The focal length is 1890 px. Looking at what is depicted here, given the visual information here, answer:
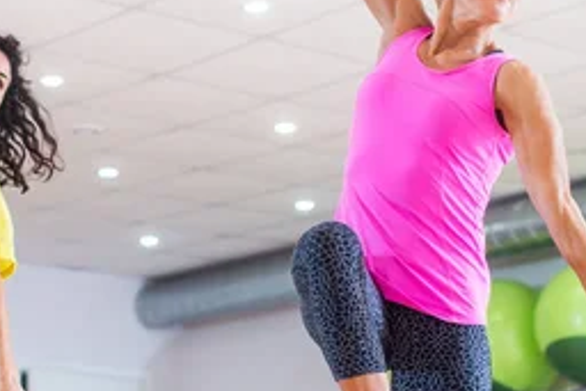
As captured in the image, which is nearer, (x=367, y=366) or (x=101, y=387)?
(x=367, y=366)

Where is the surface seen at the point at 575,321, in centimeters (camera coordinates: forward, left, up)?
(942, -138, -62)

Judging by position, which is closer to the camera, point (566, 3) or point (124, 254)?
point (566, 3)

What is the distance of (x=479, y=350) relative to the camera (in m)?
2.96

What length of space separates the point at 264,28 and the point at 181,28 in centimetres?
33

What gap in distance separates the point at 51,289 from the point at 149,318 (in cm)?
78

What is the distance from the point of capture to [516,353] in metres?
9.92

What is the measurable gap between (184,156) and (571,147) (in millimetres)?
1938

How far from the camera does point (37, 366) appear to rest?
11.7 metres

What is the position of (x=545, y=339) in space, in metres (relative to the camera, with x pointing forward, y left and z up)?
(9.64, -1.27, -0.73)

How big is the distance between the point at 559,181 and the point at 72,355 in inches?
367

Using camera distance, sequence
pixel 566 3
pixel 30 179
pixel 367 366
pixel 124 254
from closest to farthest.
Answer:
pixel 367 366
pixel 566 3
pixel 30 179
pixel 124 254

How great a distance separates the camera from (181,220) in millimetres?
10835

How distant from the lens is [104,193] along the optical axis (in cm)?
1009

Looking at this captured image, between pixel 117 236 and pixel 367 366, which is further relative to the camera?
pixel 117 236

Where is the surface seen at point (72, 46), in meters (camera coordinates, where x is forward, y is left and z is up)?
(7.64, 0.90, 0.60)

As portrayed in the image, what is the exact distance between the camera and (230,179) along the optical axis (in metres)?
9.91

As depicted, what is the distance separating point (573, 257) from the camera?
2.74 meters

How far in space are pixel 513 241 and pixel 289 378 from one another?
2308mm

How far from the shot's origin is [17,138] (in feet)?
14.0

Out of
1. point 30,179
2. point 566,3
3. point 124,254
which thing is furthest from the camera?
point 124,254

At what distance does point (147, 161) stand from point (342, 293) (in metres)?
6.74

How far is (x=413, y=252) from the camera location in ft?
9.50
